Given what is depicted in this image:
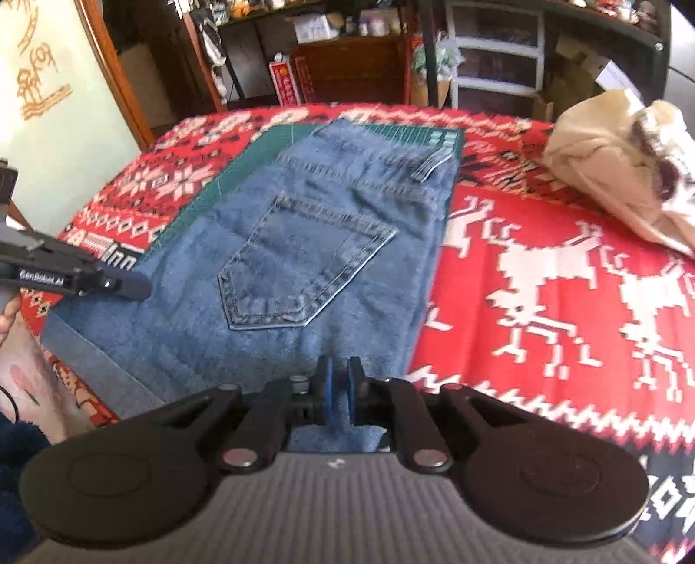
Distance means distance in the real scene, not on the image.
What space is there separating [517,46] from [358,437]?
1.656 meters

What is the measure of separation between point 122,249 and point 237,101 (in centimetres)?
190.0

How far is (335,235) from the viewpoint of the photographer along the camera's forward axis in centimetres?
25.2

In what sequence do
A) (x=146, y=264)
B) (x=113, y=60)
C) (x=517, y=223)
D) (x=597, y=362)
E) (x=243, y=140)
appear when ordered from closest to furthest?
(x=597, y=362), (x=517, y=223), (x=146, y=264), (x=243, y=140), (x=113, y=60)

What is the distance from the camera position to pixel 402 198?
0.260 m

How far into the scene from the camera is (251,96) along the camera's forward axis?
6.379ft

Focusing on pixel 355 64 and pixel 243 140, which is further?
pixel 355 64

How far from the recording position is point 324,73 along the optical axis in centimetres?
135.1

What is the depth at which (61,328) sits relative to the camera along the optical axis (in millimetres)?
226

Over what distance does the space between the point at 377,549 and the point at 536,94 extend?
1.713m

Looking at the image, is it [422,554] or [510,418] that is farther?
[510,418]

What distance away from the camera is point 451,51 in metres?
1.106

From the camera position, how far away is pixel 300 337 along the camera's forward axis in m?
0.203

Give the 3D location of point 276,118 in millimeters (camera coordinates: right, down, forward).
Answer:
(-104, -294, 508)

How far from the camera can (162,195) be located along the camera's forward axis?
413 mm

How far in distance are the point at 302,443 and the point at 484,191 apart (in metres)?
0.275

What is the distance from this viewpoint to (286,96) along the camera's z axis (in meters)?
1.644

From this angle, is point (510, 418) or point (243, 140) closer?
point (510, 418)

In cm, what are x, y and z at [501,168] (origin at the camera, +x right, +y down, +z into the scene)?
(18.5, -13.0, 30.9)

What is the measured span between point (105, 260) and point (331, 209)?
0.307m

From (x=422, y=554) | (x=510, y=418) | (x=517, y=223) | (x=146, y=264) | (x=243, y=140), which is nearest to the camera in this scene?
(x=422, y=554)

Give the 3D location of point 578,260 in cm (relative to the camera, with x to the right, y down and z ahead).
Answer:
(20.4, -2.1, 21.3)

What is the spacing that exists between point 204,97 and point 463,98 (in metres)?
1.491
